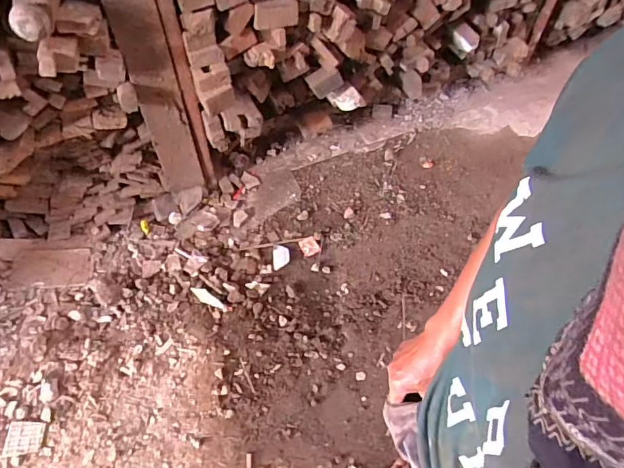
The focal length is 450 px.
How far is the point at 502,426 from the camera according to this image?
1.010 feet

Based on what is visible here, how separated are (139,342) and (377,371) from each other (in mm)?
827

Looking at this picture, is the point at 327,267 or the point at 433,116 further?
the point at 433,116

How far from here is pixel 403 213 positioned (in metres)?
1.892

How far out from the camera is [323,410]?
56.89 inches

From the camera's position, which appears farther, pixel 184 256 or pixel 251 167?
pixel 251 167

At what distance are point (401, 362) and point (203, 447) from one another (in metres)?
0.944

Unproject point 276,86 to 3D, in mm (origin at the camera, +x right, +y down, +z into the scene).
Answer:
(-130, -540, 1652)

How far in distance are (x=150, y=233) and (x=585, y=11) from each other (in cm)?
229.4

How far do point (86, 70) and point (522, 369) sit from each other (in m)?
1.387

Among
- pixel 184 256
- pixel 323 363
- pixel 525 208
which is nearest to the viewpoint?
pixel 525 208

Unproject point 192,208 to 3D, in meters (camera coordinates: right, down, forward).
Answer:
(-0.494, -0.105, 1.863)

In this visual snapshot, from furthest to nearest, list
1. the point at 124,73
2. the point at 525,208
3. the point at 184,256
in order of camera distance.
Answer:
1. the point at 184,256
2. the point at 124,73
3. the point at 525,208

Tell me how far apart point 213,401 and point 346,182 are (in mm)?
1055

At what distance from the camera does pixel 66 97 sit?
4.629ft

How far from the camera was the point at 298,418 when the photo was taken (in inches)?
56.24

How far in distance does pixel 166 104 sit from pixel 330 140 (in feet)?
2.675

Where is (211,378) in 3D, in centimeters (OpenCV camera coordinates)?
(-33.1, 47.7, 149.6)

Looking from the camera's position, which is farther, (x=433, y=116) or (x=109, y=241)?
(x=433, y=116)

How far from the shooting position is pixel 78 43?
1.226m

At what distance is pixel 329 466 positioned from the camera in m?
1.345

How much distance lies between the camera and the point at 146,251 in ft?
5.852

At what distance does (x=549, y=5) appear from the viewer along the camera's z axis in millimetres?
2059
